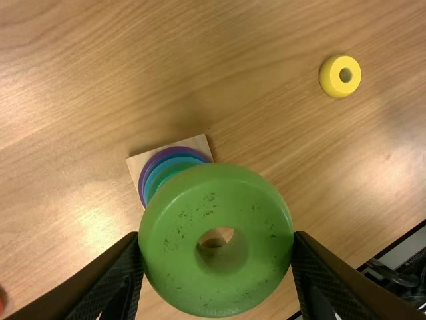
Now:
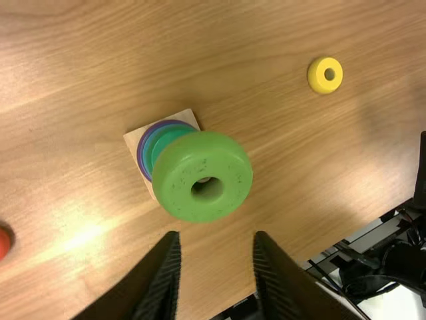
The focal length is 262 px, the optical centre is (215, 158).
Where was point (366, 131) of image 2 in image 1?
[391, 133]
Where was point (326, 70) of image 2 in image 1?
[341, 71]
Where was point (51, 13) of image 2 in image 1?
[18, 43]
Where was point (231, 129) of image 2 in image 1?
[236, 150]
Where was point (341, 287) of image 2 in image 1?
hidden
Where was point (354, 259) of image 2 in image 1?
[386, 278]
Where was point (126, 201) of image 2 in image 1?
hidden
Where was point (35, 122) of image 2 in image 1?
[15, 168]
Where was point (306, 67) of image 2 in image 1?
[317, 68]
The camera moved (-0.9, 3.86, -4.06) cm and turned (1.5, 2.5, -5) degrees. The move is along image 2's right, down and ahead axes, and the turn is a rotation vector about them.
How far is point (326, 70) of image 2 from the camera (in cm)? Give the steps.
Same point in image 1: (341, 71)
Lens distortion: small
With the camera's turn undone = (341, 71) rotated by (-1.5, -2.5, 5) degrees = (333, 91)
Parallax in y = 91 − 70 = 21 px
Pixels from centre = 91 − 158 = -67 px
Depth = (focal length × move down − pixels from centre × move ahead) ÷ parallax = (262 × 3.86 − (-67) × (-4.06)) ÷ 21 = (1011.32 − 272.02) ÷ 21 = 739.3 ÷ 21 = 35.2 cm
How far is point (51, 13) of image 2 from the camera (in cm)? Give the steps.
Same point in image 1: (18, 43)
Lens distortion: small
With the camera's turn undone = (18, 43) rotated by (-1.5, -2.5, 5) degrees = (13, 30)
Parallax in x = 13 − 51 = -38 px
Pixels from centre = 13 − 215 = -202 px
Depth = (focal length × move right − pixels from centre × move ahead) ÷ parallax = (262 × (-0.9) − (-202) × (-4.06)) ÷ (-38) = (-235.8 − 820.12) ÷ (-38) = -1055.92 ÷ (-38) = 27.8 cm
